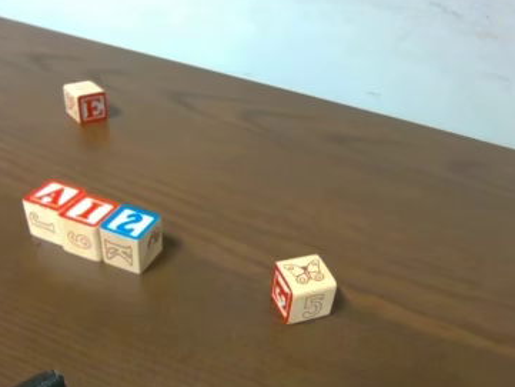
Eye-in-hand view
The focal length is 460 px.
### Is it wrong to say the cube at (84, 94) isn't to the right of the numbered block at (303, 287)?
No

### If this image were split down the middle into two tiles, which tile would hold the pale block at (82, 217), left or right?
Left

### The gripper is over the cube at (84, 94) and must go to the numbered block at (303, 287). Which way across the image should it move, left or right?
Right

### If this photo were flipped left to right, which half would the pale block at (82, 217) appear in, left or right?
Right

